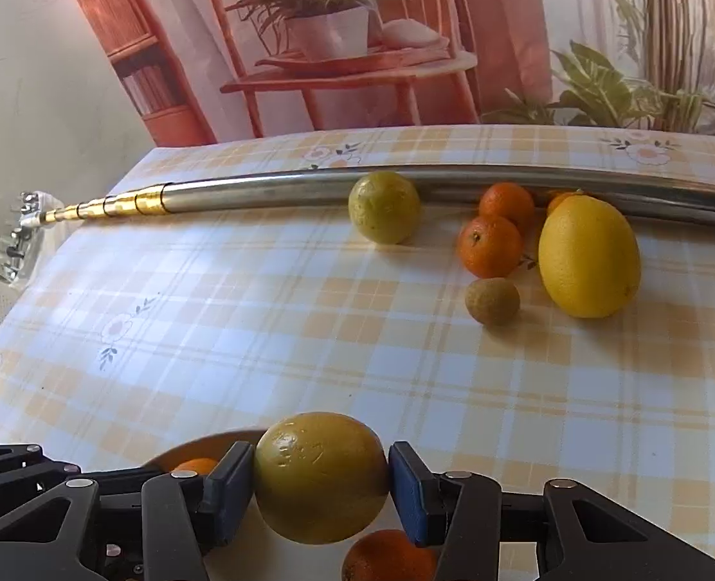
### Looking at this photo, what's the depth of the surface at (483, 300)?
24.2 cm

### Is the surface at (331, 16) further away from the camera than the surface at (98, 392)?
yes

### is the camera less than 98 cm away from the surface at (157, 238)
yes

